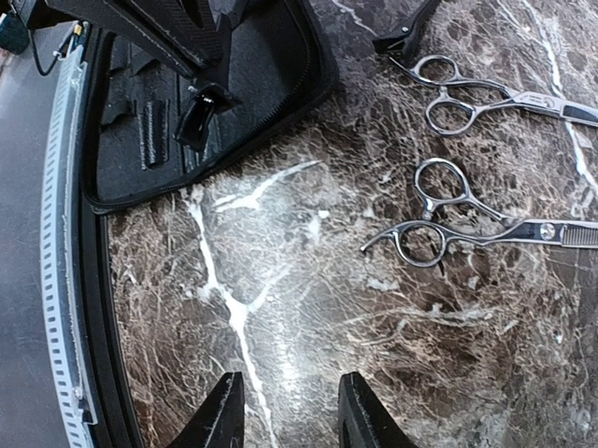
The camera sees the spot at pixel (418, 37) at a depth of 6.5 inches.
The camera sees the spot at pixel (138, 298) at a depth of 8.3 inches.
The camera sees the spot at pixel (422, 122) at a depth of 6.4 inches.
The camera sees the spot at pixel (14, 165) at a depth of 13.6 inches.
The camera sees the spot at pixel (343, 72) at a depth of 7.2 inches.
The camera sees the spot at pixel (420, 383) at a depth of 5.5 inches.
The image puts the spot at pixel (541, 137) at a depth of 5.3 inches.
